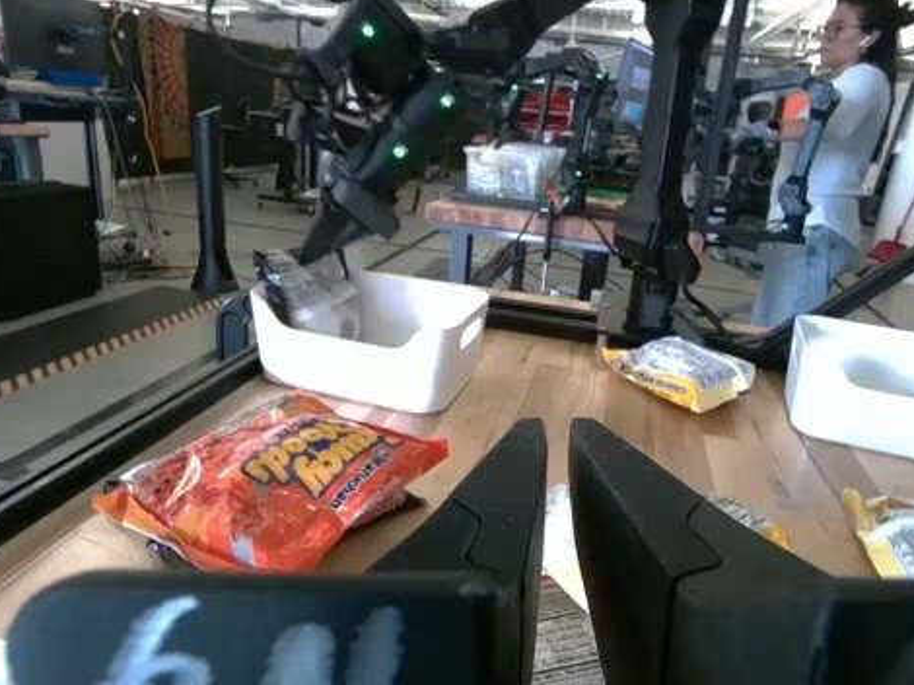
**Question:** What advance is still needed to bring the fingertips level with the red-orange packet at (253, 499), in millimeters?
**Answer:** 168 millimeters or so.

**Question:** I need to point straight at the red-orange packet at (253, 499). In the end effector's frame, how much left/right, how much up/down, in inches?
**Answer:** The gripper should go 5.3 inches to the left and 4.9 inches down.

